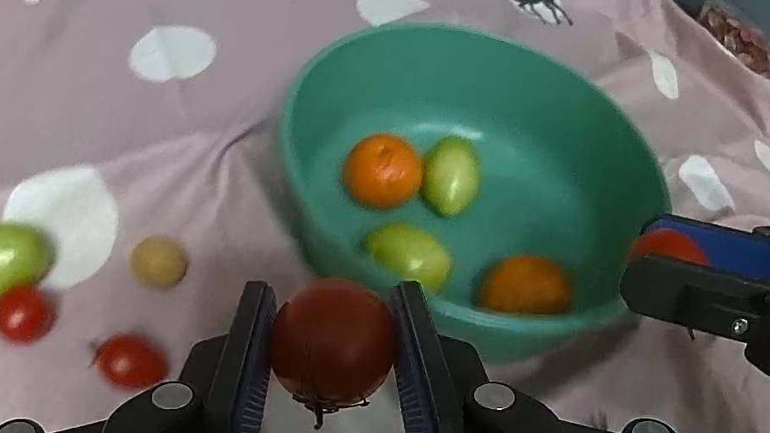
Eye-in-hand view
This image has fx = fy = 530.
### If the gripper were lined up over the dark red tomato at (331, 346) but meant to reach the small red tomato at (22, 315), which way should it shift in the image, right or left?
left

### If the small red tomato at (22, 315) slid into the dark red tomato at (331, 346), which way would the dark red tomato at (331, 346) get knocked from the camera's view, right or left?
right

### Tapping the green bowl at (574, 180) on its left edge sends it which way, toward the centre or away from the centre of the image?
away from the centre

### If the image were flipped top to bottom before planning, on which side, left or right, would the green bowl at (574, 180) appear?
right

